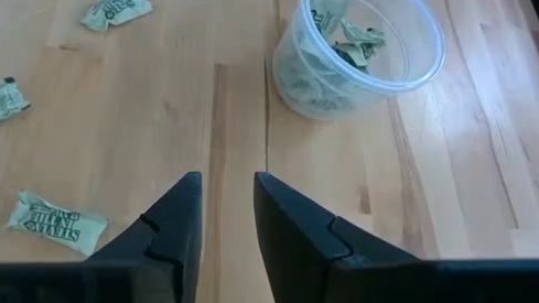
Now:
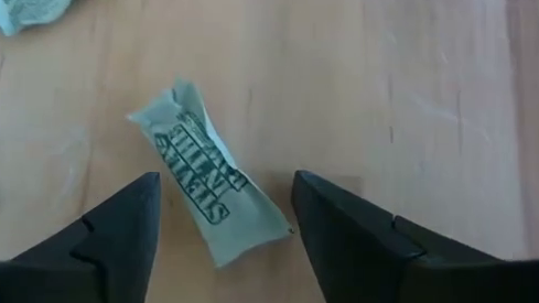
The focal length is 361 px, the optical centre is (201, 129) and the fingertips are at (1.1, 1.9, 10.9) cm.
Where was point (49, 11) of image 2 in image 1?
out of view
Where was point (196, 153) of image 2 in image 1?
[49, 217]
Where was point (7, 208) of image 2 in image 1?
out of view
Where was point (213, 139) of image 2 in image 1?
[54, 208]
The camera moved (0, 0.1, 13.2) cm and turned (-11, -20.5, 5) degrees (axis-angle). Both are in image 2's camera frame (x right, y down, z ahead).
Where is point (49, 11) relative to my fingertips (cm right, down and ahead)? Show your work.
Match in image 1: out of view, so can't triangulate
Depth: about 12.8 cm
Right of the camera = (x - centre x) * depth / focal length = (49 - 201) * 12.8 / 361 = -5.4 cm
Down from the camera = (y - centre y) * depth / focal length = (11 - 129) * 12.8 / 361 = -4.2 cm
From the fingertips = (right, down, depth) - fingertips = (-5.4, -4.2, 12.8) - (1.1, 1.9, 10.9) = (-6.5, -6.1, 1.9) cm
Would closing now pinch that exact spot? no
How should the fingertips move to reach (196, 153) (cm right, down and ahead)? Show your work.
Match in image 1: (49, 217)
Lens distortion: small
With the camera's turn undone = (49, 217) rotated by (11, 20.5, -5) degrees = (193, 148)
Disparity in y = 148 - 153 = -5 px, too small to triangulate
Depth: about 10.7 cm
Right of the camera = (x - centre x) * depth / focal length = (196 - 201) * 10.7 / 361 = -0.1 cm
Down from the camera = (y - centre y) * depth / focal length = (153 - 129) * 10.7 / 361 = 0.7 cm
From the fingertips = (right, down, depth) - fingertips = (-0.1, 0.7, 10.7) - (1.1, 1.9, 10.9) = (-1.2, -1.2, -0.2) cm
Would closing now pinch that exact spot? maybe
